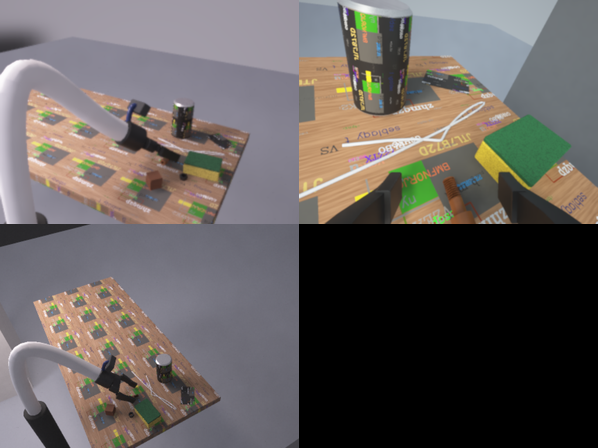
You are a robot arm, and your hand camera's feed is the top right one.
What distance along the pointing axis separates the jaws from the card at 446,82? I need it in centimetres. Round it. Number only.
18
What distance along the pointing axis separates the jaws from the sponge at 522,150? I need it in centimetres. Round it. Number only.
3
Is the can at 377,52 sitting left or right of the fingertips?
left
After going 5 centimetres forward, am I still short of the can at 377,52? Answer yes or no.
No
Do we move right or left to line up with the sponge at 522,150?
right
